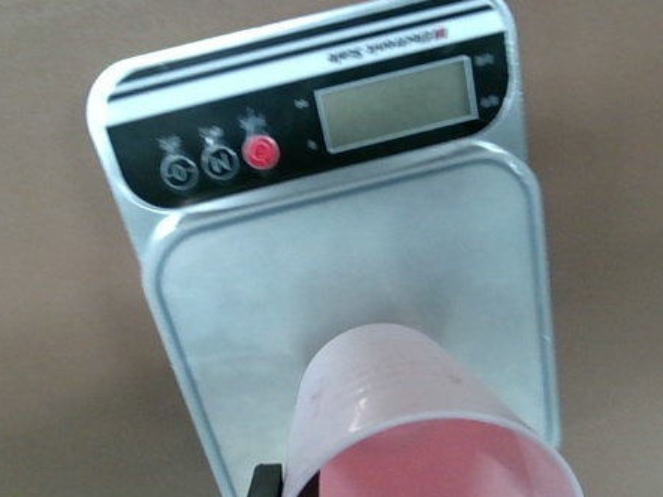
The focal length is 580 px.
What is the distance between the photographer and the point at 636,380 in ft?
0.941

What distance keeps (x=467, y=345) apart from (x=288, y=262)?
0.259ft

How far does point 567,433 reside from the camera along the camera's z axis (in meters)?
0.291

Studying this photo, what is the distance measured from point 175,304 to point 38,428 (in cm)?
10.2

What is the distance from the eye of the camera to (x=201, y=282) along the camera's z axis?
8.03 inches

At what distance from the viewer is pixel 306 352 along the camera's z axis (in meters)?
0.217

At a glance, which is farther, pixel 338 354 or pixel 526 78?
pixel 526 78

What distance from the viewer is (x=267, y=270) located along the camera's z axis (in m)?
0.206

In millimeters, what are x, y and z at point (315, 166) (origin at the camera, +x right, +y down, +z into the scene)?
(-6, -29, 210)

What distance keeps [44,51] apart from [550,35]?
186 millimetres

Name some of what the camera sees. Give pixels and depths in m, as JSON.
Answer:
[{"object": "pink cup", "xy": [437, 472], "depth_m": 0.193}, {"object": "grey scale", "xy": [347, 276], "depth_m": 0.211}]

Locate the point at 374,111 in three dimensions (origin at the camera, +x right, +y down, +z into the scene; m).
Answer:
(0.015, -0.048, 0.208)

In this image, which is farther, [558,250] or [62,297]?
[558,250]

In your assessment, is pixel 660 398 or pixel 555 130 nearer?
pixel 555 130

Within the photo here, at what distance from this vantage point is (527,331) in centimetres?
22.9

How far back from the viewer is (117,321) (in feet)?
0.776

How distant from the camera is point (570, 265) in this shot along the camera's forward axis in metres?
0.261

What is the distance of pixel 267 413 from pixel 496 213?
0.115 metres
